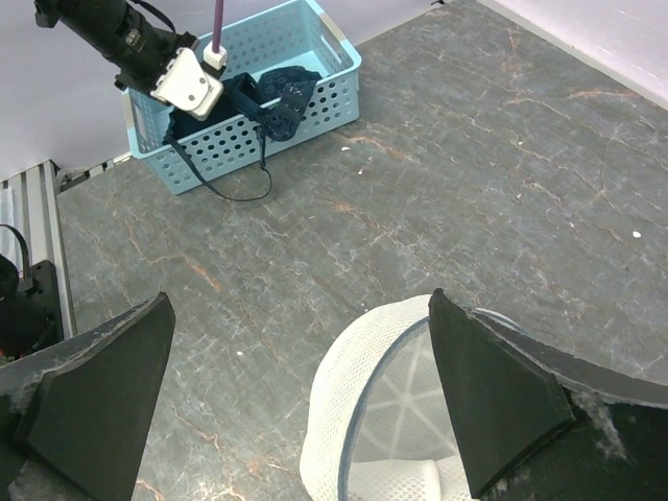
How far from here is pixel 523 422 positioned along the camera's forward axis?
0.088 meters

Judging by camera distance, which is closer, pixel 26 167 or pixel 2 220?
pixel 2 220

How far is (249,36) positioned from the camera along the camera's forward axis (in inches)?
25.76

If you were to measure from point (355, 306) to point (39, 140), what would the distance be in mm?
553

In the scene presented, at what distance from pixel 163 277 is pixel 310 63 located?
39.8 centimetres

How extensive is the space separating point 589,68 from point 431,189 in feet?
0.894

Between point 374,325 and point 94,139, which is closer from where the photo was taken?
point 374,325

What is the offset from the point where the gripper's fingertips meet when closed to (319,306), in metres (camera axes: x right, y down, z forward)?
(-0.004, 0.039, 0.309)

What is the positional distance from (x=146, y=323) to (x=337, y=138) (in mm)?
502

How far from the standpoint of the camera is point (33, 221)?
601 millimetres

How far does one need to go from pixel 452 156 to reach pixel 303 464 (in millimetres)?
379

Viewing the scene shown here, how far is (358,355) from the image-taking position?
11.59 inches

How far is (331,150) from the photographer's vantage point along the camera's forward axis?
0.579 meters

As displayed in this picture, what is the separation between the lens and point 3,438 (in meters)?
0.063

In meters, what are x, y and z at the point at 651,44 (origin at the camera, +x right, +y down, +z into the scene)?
(0.363, -0.236, 0.539)

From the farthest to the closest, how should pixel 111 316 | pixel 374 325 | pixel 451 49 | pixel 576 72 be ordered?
pixel 451 49 > pixel 576 72 > pixel 111 316 > pixel 374 325

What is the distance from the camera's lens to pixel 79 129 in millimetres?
669

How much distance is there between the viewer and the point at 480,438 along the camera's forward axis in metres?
0.109

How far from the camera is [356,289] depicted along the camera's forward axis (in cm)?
46.2

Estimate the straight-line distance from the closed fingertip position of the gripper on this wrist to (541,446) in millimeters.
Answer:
84

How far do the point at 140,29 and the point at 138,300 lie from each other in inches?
11.21

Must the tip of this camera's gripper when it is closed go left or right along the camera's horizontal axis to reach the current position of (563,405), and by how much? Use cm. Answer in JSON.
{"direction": "right", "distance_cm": 4.9}

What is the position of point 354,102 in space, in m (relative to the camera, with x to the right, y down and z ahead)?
(0.025, -0.187, 0.573)

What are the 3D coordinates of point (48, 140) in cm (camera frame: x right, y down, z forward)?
(-43.5, -16.8, 65.6)

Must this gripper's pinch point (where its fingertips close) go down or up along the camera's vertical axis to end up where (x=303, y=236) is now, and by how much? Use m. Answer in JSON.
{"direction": "up", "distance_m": 0.033}

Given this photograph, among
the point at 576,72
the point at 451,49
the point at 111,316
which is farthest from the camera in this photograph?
the point at 451,49

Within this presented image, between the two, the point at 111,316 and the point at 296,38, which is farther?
the point at 296,38
